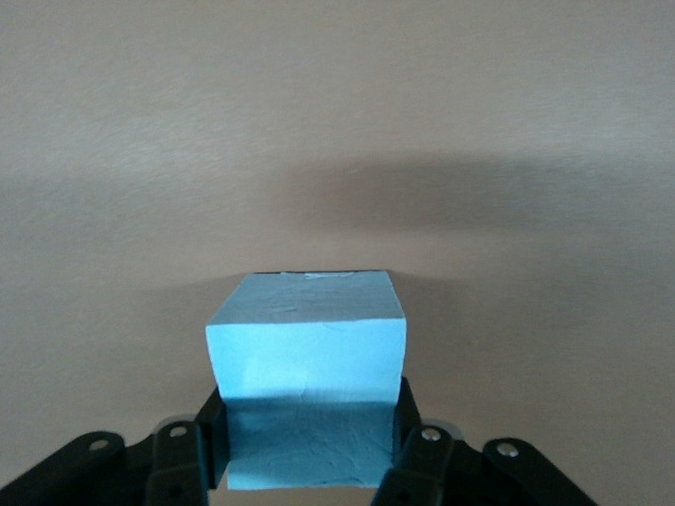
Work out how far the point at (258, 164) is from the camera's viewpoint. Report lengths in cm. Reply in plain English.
About 17.4 cm from the camera.

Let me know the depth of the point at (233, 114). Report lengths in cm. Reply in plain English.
Estimated at 17.0 cm.

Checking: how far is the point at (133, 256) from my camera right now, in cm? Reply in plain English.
About 18.1 cm.

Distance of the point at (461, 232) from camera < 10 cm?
no

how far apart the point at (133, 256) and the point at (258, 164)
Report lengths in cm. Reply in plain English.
Just about 7.0 cm.

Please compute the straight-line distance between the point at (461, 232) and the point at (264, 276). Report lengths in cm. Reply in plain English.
Around 8.9 cm, point to point.

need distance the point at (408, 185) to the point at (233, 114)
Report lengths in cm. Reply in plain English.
Somewhere around 8.0 cm.

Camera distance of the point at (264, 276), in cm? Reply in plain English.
It's roughly 17.9 cm from the lens.

